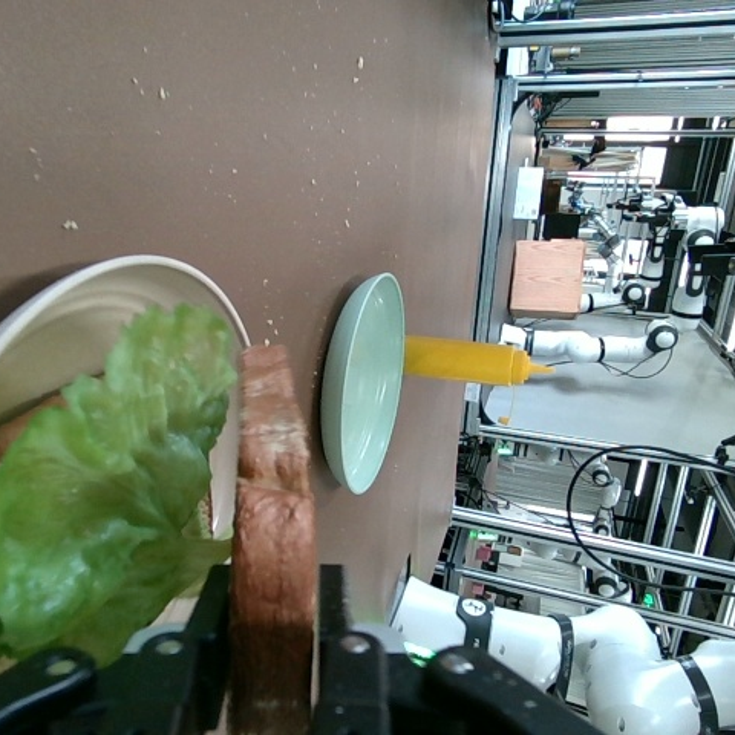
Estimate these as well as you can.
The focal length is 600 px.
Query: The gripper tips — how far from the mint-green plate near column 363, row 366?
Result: 16.1 in.
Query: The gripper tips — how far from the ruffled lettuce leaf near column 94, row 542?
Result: 2.0 in.
